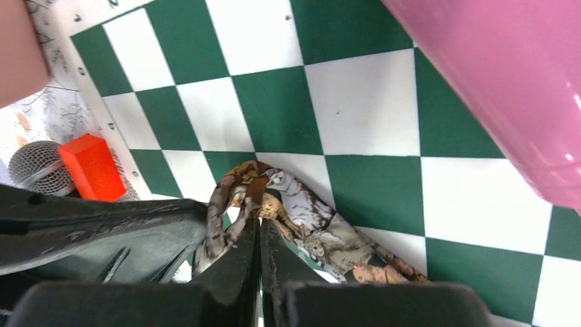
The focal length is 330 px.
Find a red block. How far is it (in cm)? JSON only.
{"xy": [85, 153], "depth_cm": 23.1}
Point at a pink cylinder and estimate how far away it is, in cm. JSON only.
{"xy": [501, 45], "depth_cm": 6.2}
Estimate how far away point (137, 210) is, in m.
0.136
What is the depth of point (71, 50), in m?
0.198
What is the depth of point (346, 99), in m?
0.118
